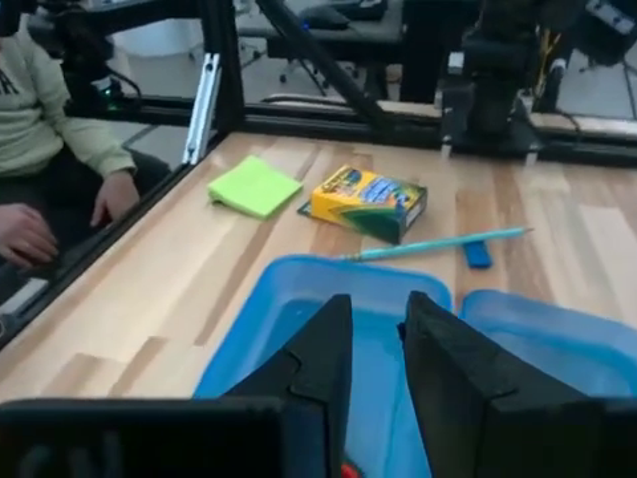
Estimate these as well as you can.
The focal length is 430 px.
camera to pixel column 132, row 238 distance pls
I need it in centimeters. 42.8cm
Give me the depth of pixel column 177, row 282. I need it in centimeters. 37.4cm
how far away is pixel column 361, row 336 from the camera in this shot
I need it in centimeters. 31.7cm
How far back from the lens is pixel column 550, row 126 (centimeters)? 59.3cm
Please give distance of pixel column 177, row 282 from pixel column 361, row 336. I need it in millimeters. 167mm
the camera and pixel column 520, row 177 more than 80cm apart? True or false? false
